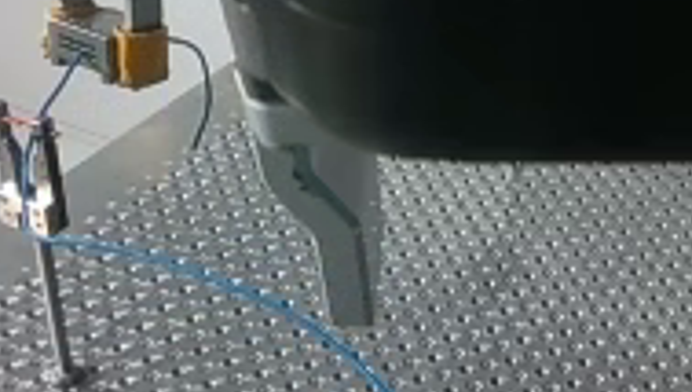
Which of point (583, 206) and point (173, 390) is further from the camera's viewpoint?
point (583, 206)

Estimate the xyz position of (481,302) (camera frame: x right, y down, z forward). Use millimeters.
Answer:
(84, 66, 687)

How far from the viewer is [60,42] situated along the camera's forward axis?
61.0 centimetres

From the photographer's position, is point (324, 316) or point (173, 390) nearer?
point (173, 390)

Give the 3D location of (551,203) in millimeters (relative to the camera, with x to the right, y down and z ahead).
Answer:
(144, 5, 776)

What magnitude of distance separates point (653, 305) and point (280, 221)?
253 mm

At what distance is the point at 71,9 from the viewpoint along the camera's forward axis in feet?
1.99

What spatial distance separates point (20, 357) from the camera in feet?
2.12

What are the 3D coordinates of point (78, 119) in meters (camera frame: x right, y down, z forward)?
(-0.467, -0.134, 2.055)

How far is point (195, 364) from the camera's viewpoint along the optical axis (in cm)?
64.1

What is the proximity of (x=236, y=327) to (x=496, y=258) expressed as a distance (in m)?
0.18

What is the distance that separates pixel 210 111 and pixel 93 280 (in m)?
0.21

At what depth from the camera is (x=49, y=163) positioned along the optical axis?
547mm

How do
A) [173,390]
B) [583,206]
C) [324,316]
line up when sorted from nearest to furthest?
[173,390] → [324,316] → [583,206]

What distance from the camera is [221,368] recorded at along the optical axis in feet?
2.10

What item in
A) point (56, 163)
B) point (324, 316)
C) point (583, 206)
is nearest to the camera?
point (56, 163)

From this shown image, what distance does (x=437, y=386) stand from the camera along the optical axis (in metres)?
0.63

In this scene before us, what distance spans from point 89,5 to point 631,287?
1.192ft

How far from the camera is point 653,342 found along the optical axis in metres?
0.66

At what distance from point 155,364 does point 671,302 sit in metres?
0.32

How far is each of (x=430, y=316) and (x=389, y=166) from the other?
16.8 centimetres

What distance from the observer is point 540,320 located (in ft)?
2.21

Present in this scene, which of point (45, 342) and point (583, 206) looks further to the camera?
point (583, 206)
